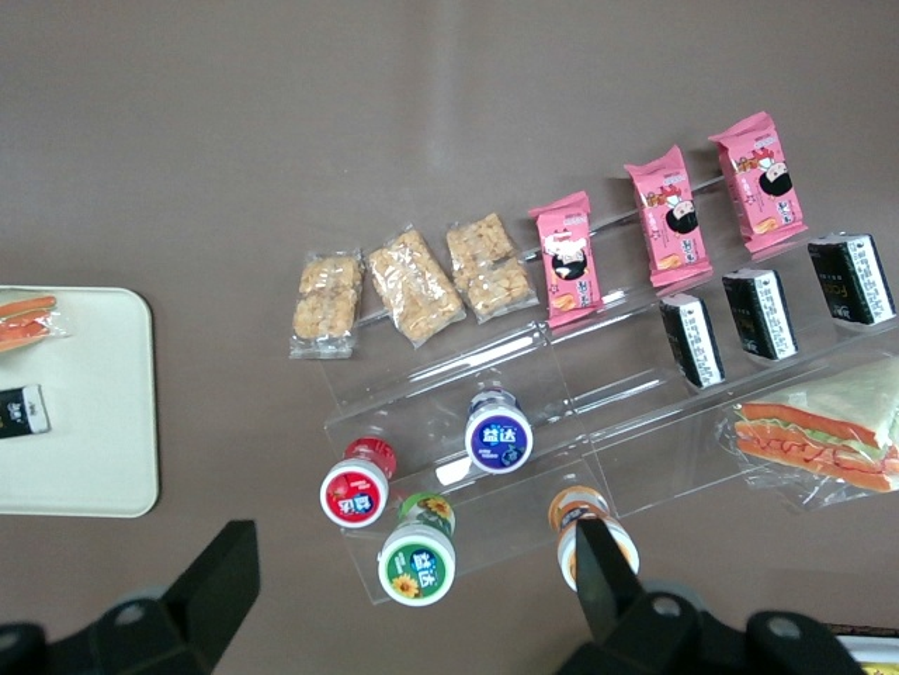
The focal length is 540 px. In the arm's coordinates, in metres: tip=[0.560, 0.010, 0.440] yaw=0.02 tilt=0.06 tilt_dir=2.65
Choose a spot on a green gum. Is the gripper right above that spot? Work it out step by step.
Green gum: at (417, 563)
Spot straight below the gripper: (469, 345)
Offset right in the image: about -0.032 m
Offset up in the image: about -0.128 m
Image right, in the arm's axes = (cos(yaw), sin(yaw)) = (cos(0.02), sin(0.02)) = (1.000, 0.020)
Image up, in the arm's axes = (-sin(yaw), cos(yaw)) = (-0.020, 1.000)
Move = offset right * image right + offset up * image up = -0.032 * (1.000, 0.020) + (-0.128) * (-0.020, 1.000) = (-0.029, -0.129) m
New position = tip + move = (0.560, 0.010) + (-0.029, -0.129) = (0.531, -0.119) m
Length of the move = sqrt((-0.029)^2 + (-0.129)^2) = 0.132 m
Lined up (within 0.02 m)? 0.132 >= 0.02, so no
